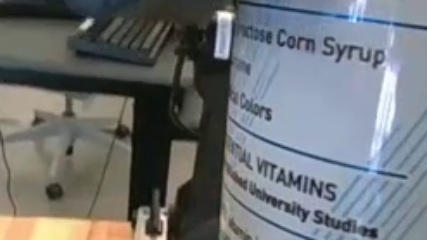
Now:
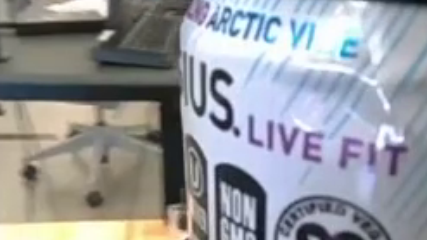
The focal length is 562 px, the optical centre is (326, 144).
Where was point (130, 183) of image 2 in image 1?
[94, 179]
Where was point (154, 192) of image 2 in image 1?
[120, 191]
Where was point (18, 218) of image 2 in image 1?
out of view
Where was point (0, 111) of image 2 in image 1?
out of view
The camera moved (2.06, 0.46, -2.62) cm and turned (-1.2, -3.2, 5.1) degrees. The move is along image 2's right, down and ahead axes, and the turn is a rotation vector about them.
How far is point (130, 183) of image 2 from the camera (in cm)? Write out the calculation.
Match in image 1: (94, 179)
Lens distortion: small
Corrected for the turn = (94, 179) rotated by (1.2, 3.2, -5.1) degrees = (134, 185)
Shift in x = 134 - 130 = 4 px, too small to triangulate
Depth ~ 249.6 cm
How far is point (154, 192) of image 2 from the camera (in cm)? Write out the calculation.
Match in image 1: (120, 191)
Lens distortion: small
Corrected for the turn = (120, 191) rotated by (1.2, 3.2, -5.1) degrees = (160, 195)
Shift in x = 160 - 154 = 6 px, too small to triangulate
Depth ~ 245.8 cm
